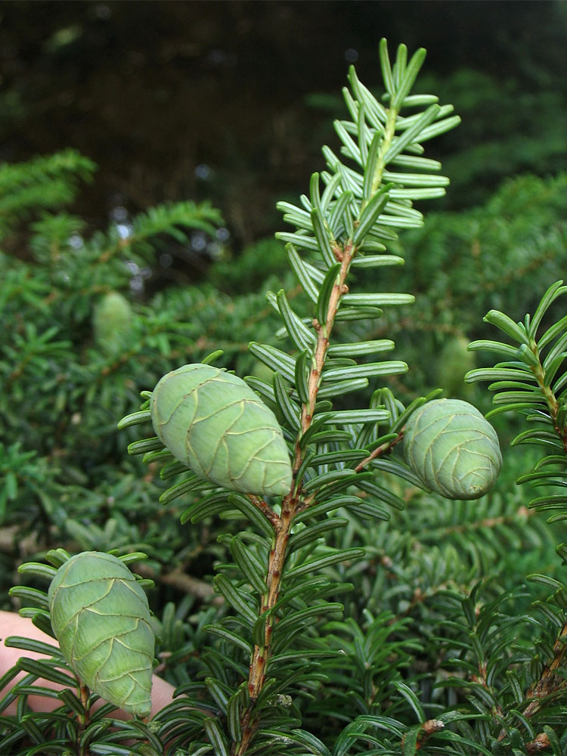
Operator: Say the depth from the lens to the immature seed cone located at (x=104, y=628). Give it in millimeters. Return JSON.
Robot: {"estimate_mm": 133}
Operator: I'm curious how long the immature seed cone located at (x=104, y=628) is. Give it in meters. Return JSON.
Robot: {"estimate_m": 0.024}
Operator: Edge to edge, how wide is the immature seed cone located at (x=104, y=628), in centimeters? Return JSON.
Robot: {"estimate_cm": 1.3}
